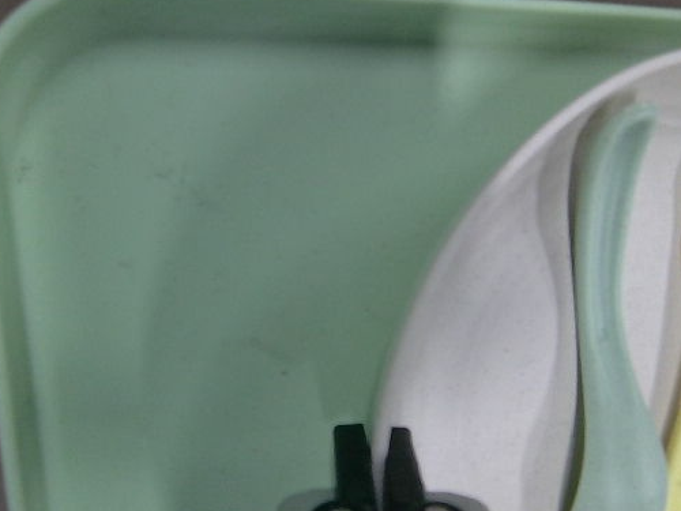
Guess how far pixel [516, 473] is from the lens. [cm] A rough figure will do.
~20 cm.

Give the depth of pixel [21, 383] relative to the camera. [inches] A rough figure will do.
~6 in.

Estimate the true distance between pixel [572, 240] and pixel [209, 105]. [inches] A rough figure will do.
~4 in.

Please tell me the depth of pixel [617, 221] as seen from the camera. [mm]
~189 mm.

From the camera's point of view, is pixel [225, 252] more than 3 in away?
Yes.

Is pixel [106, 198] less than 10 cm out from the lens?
No.

